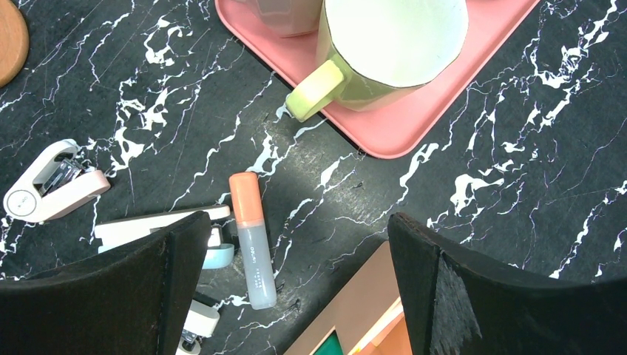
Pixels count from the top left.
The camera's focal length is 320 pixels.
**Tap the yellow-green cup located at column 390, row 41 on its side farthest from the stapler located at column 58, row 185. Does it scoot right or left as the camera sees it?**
left

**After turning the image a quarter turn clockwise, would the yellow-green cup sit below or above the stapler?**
below

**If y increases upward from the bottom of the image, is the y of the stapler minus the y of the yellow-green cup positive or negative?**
negative

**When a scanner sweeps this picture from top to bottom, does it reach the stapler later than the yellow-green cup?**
yes

